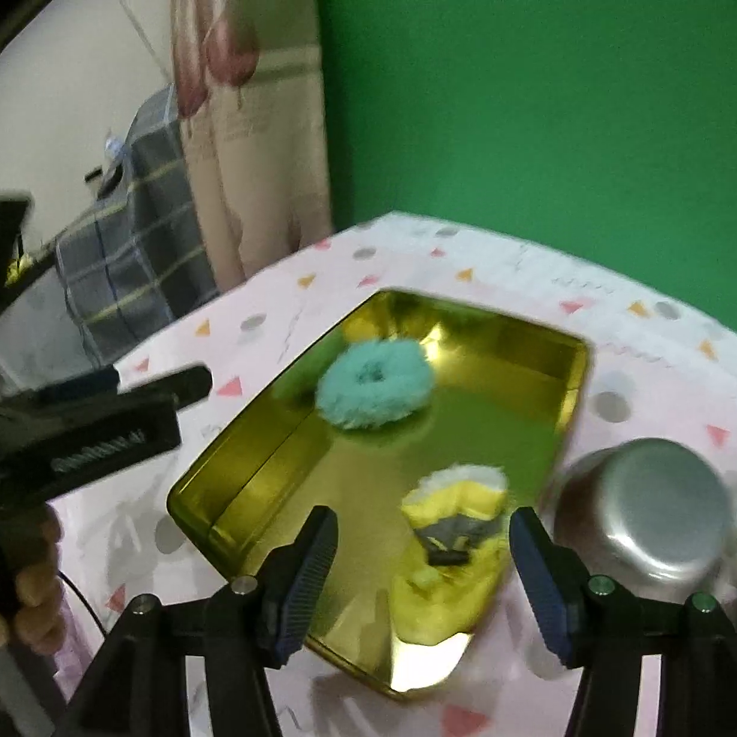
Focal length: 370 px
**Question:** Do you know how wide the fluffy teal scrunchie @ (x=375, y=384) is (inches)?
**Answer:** Around 3.3in.

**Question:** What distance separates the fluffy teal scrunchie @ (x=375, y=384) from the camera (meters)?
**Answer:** Around 0.251m.

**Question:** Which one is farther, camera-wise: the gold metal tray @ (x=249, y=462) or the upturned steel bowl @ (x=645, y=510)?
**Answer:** The gold metal tray.

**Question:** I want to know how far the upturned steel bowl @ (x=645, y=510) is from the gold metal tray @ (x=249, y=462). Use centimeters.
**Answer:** Around 23.8cm.

